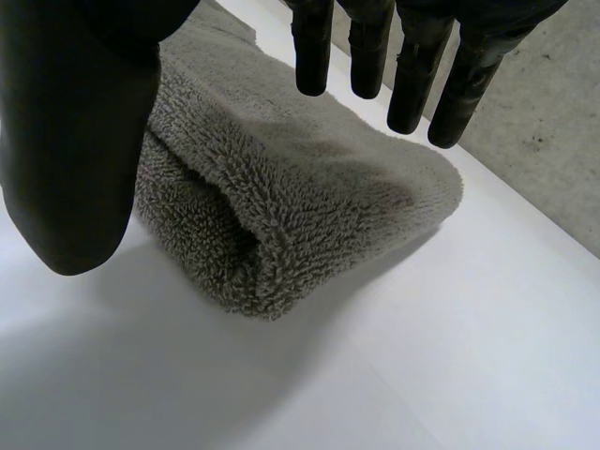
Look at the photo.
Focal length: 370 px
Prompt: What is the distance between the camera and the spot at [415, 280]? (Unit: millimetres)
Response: 211mm

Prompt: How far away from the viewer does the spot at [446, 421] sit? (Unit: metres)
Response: 0.150m

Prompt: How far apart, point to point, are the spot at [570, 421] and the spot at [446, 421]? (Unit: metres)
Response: 0.097m

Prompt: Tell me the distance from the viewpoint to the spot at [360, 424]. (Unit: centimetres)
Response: 12.8cm

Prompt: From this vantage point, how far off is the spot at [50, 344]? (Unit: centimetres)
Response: 9.8cm

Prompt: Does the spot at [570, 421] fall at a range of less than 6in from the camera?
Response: nope

